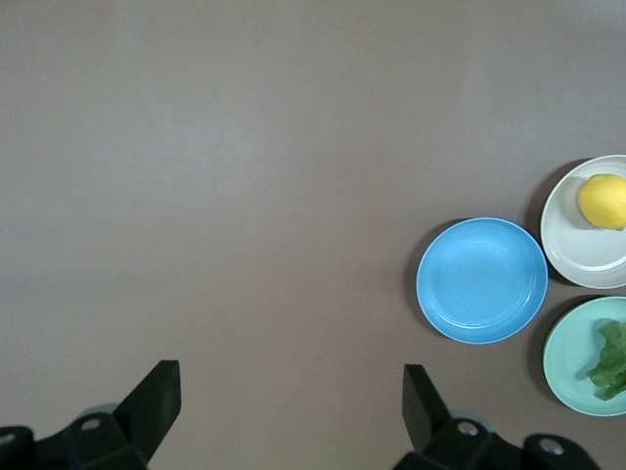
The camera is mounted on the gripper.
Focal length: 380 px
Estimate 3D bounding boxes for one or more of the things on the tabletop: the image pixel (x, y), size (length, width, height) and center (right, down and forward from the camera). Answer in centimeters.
- blue plate: [482, 280], [18.8, 18.2, 3.1], [25.1, 6.8, 57.2] cm

